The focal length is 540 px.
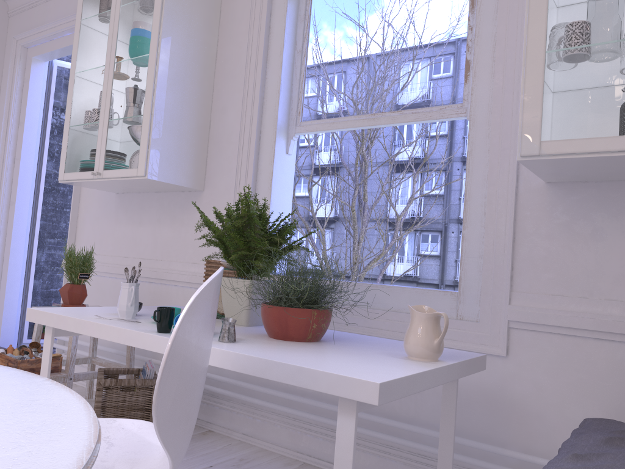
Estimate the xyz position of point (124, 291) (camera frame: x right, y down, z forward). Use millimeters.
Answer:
(-677, 205, 1945)

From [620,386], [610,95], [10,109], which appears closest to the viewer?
[610,95]

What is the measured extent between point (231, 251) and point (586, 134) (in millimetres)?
1255

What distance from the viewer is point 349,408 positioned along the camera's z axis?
1255 millimetres

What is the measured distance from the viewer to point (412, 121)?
2466 mm

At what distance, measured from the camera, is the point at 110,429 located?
1267mm

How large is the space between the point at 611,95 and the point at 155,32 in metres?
2.17

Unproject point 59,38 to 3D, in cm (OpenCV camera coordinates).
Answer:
(-197, -152, 421)

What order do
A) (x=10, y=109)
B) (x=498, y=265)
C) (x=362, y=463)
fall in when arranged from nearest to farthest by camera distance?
(x=498, y=265), (x=362, y=463), (x=10, y=109)

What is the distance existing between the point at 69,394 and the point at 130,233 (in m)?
2.65

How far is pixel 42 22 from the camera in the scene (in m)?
4.29

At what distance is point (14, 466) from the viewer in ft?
1.82

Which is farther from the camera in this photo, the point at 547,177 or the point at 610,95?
the point at 547,177

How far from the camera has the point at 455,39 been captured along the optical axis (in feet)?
7.88

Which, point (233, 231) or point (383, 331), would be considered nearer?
point (233, 231)

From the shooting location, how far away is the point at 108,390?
2.50m

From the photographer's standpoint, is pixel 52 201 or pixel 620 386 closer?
pixel 620 386

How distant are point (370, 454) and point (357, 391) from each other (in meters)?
1.22

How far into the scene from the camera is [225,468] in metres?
2.24

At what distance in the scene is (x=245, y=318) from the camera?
2.00 metres

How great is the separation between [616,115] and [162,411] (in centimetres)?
141

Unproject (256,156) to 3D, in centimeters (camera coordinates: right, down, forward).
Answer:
(-30, -41, 285)

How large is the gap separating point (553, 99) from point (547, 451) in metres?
1.20
